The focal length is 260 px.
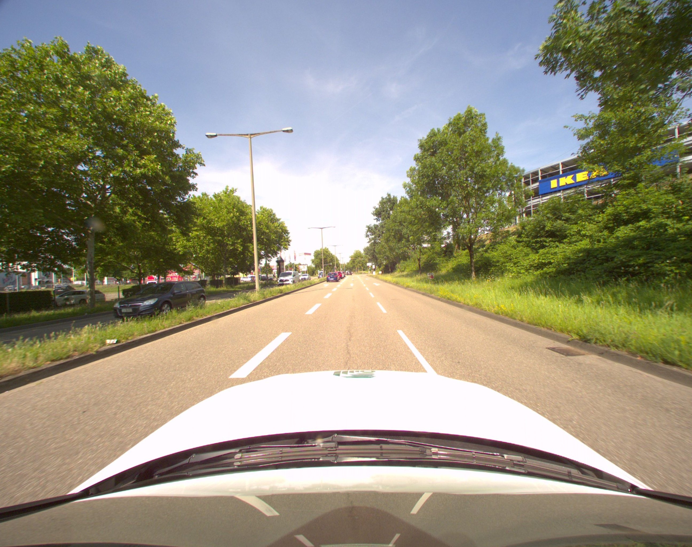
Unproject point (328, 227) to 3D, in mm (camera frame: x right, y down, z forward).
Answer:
(-4304, -8365, 49578)

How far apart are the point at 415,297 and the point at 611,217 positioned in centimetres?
1070

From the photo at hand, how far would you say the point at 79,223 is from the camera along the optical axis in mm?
15536

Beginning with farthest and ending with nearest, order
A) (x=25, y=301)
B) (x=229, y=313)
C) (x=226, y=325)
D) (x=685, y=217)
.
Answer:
(x=25, y=301) → (x=685, y=217) → (x=229, y=313) → (x=226, y=325)

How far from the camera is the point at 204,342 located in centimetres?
590

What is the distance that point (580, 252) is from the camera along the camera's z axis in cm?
1263

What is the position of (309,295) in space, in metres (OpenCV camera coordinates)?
(-2.76, 1.57, 17.27)

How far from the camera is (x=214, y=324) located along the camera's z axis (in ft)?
26.1

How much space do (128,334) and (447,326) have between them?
7755 mm

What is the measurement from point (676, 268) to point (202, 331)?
47.1 feet

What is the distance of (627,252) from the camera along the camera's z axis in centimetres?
968

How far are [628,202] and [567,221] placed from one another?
3.85 meters

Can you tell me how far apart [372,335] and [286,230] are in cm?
4414

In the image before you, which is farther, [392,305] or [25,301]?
[25,301]

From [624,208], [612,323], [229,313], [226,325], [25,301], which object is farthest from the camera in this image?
[25,301]

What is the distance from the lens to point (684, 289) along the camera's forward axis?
6.78 metres

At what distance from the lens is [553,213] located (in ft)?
55.0

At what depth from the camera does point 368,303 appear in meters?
12.5

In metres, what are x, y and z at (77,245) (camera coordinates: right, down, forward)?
(-21.22, -2.07, 20.08)

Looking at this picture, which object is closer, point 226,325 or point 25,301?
point 226,325

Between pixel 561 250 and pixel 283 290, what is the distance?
16616mm

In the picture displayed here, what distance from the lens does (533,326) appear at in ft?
20.4
